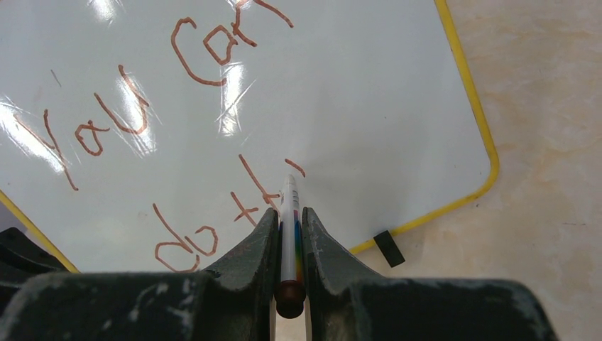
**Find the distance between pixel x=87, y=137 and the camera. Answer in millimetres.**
Estimated at 221 millimetres.

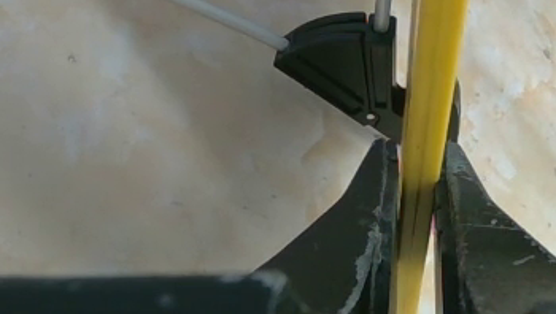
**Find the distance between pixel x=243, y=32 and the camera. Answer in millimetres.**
Estimated at 249 millimetres.

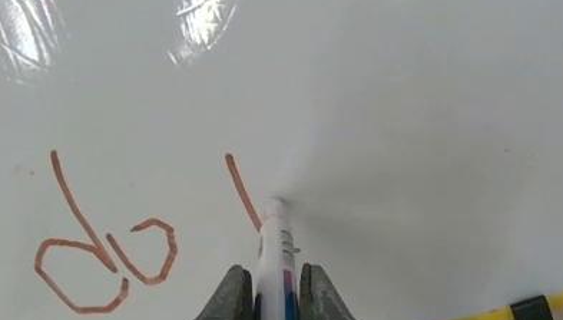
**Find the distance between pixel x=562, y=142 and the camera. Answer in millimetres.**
Estimated at 211 millimetres.

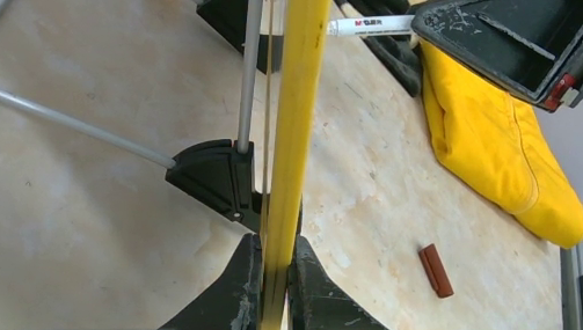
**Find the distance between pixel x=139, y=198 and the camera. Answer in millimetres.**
Estimated at 230 millimetres.

